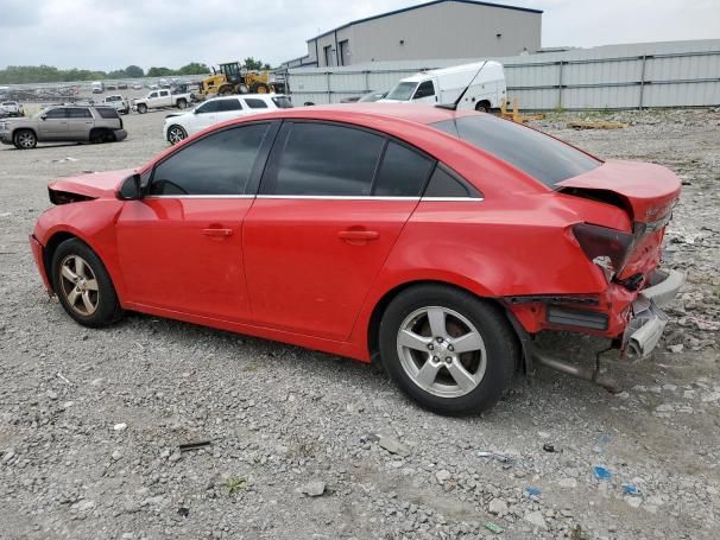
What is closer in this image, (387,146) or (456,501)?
(456,501)

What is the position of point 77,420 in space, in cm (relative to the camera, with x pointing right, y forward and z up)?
(-159, 346, -85)

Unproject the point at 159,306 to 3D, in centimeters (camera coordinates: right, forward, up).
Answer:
(-140, 430, -26)

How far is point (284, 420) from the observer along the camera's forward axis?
3395mm

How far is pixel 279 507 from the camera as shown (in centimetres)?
272

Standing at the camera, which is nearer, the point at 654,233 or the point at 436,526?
the point at 436,526

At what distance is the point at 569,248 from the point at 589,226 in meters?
0.14

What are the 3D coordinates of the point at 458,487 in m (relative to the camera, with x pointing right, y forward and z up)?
(0.44, 2.80, -0.98)

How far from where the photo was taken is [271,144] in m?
3.77

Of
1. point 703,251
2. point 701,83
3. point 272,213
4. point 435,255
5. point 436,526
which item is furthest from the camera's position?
point 701,83

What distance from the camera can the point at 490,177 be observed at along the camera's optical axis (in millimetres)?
3085

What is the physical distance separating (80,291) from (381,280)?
2664 mm

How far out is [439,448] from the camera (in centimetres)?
309

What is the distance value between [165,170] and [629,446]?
3259mm

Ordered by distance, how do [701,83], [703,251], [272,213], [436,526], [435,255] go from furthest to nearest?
[701,83]
[703,251]
[272,213]
[435,255]
[436,526]

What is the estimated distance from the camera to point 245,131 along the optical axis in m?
3.88

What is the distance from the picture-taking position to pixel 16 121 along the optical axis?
22.5 meters

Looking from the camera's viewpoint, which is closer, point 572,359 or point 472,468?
point 472,468

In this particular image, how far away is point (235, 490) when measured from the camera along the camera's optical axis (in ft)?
9.29

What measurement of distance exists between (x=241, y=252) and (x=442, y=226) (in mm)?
1312

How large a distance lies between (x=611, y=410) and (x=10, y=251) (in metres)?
6.85

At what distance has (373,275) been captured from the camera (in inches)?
129

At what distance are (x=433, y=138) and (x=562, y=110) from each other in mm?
24532
